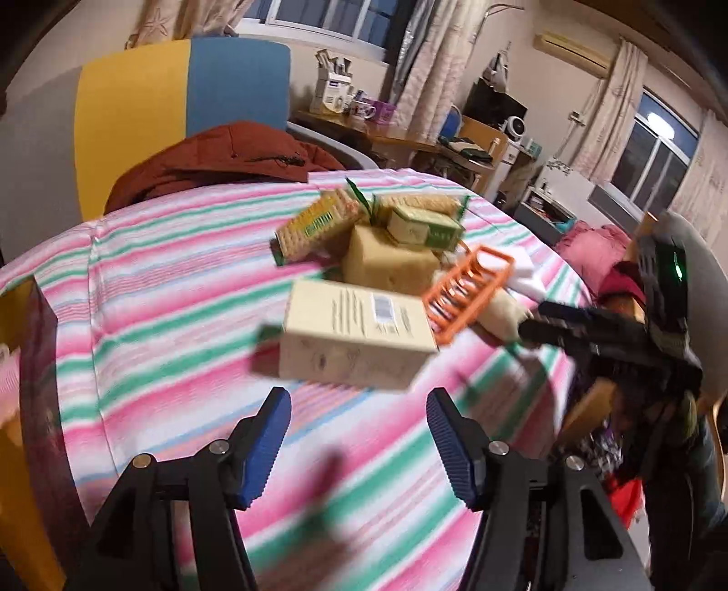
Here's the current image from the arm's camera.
### Depth to the surface at (194,184), please. (Unit: cm) No need to be exact. Don't use digits.
Thirty-five centimetres.

### I'd like the distance from the camera to the cream carton @ (360,337). (Unit: cm) No need to be exact. Don't use digits.
Sixteen centimetres.

### Depth estimate for the orange basket @ (469,291), please. (Unit: cm) No need to be exact. Don't use digits.
Twenty-five centimetres.

### Depth reading at the tan block @ (387,264)? (Unit: cm) No need to be exact. Don't use digits.
Twenty-two centimetres.

### Could you check which is nearer to the camera, the surface at (341,112) or the striped counter @ (159,282)?
The striped counter @ (159,282).

### Does the surface at (500,333) fall at a range of less than 10 centimetres from the camera? (Y/N)
N.

### the surface at (163,306) or the surface at (214,188) nearer to camera
The surface at (163,306).

### Along the viewing direction, how far away is the surface at (454,324)? (Unit: cm) No need to be exact. Don't use digits.
Twenty-two centimetres.

